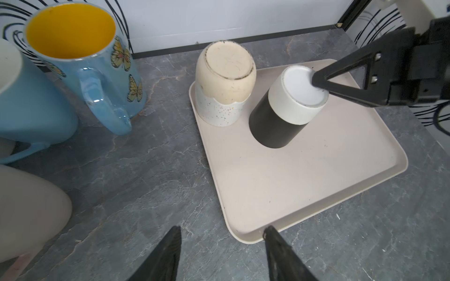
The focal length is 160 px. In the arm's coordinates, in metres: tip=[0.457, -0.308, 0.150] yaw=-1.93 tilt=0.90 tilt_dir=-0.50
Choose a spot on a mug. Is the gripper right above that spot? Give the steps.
Mug: pixel (74, 36)
Spot straight below the gripper: (204, 225)
Error right in the image ≈ -0.169 m
Error up in the image ≈ 0.194 m
Image right, in the arm's axes = (cos(yaw), sin(yaw)) = (cos(-1.93), sin(-1.93)) = (-0.352, -0.936)
Image up, in the arm's axes = (-sin(yaw), cos(yaw)) = (0.936, -0.352)
Move = error right × image right + error up × image up = -0.169 × (-0.352, -0.936) + 0.194 × (0.936, -0.352) = (0.241, 0.090) m
Goal = tip + move = (0.457, -0.308) + (0.241, 0.090) = (0.698, -0.218) m
Distance to move = √(0.241² + 0.090²) = 0.257 m
Lined up (within 0.02 m)? 0.257 ≥ 0.02, so no
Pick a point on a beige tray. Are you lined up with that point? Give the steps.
Beige tray: pixel (279, 185)
Spot straight below the gripper: (204, 225)
Error right in the image ≈ 0.119 m
Error up in the image ≈ 0.053 m
Image right, in the arm's axes = (cos(yaw), sin(yaw)) = (cos(-1.93), sin(-1.93)) = (-0.352, -0.936)
Image up, in the arm's axes = (-sin(yaw), cos(yaw)) = (0.936, -0.352)
Move = error right × image right + error up × image up = 0.119 × (-0.352, -0.936) + 0.053 × (0.936, -0.352) = (0.008, -0.130) m
Goal = tip + move = (0.457, -0.308) + (0.008, -0.130) = (0.465, -0.438) m
Distance to move = √(0.008² + (-0.130)²) = 0.130 m
Lined up (within 0.02 m)? 0.130 ≥ 0.02, so no
